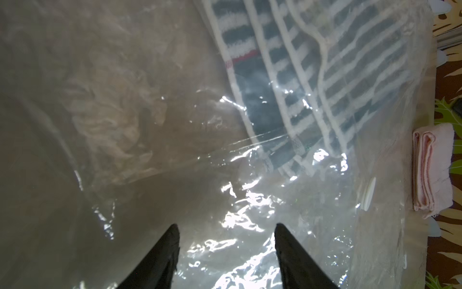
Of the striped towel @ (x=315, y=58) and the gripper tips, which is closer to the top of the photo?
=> the striped towel @ (x=315, y=58)
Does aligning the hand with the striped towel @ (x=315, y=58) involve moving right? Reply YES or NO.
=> YES
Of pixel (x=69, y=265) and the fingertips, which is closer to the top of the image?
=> the fingertips
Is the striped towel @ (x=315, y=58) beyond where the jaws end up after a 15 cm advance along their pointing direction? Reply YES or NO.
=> NO
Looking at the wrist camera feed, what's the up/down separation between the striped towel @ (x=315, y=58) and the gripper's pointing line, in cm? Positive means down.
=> -8.5
